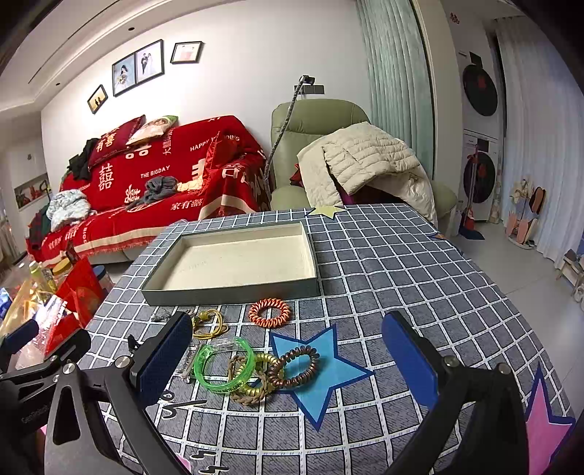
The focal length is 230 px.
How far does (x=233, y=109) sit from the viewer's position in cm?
164.7

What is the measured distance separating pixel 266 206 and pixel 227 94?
121.4cm

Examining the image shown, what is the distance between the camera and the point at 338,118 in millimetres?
1334

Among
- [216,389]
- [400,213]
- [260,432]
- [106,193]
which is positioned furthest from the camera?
[106,193]

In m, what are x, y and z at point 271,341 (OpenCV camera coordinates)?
(-0.018, 0.115, 0.267)

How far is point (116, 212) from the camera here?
1.327 meters

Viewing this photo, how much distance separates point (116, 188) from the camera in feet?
5.249

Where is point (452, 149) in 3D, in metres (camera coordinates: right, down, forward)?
(1.114, -0.671, 1.078)

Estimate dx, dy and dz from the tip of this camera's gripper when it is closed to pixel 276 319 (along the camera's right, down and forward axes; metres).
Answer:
(-0.013, 0.055, 0.159)

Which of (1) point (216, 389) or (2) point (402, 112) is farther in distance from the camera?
(2) point (402, 112)

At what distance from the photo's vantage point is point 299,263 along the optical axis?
410 millimetres

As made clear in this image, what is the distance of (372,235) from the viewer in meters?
0.477

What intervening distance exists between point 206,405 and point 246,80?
2132 mm

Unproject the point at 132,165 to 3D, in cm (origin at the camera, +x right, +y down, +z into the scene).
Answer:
(-137.2, -75.8, 156.9)

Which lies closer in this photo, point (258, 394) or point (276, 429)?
point (276, 429)

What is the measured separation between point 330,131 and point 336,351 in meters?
1.463

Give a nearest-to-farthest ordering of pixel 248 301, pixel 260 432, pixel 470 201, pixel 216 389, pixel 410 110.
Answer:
pixel 260 432, pixel 216 389, pixel 248 301, pixel 410 110, pixel 470 201

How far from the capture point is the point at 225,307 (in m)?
0.328

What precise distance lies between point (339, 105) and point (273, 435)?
5.659ft

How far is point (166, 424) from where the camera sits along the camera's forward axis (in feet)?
0.530

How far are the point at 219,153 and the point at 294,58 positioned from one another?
1.205 metres

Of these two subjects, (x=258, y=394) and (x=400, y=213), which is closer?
(x=258, y=394)

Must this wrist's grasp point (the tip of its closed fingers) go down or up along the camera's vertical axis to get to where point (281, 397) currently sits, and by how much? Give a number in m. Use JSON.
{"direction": "down", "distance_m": 0.117}

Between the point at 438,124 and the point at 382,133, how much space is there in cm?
57.9

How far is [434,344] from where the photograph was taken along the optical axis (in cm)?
21.9

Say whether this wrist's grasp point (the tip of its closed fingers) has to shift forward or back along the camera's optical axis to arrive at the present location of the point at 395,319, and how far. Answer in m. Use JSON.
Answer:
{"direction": "back", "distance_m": 0.037}

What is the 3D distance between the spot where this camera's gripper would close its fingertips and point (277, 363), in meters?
0.123
